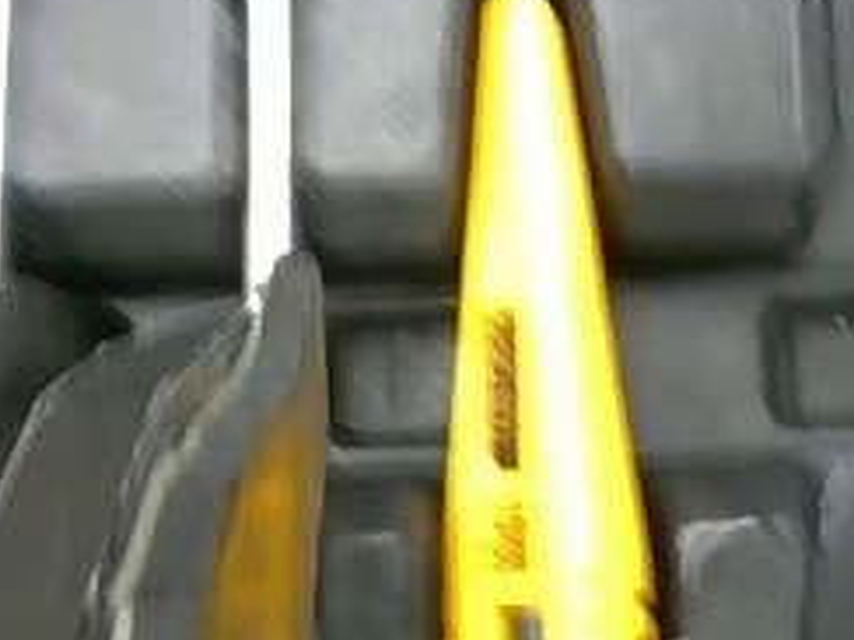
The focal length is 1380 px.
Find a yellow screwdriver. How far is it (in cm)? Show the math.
Pixel: (540, 526)
Endpoints: (442, 543), (644, 537)
Apparent size = sqrt((644 - 442)^2 + (543 - 537)^2) = 202 px
Actual size ≈ 1.7 cm
Depth = focal length * actual size / apparent size = 1380 * 1.7 / 202 = 11.6 cm
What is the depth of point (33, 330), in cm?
11.4
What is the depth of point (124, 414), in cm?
7.3
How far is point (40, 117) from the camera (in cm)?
11.5
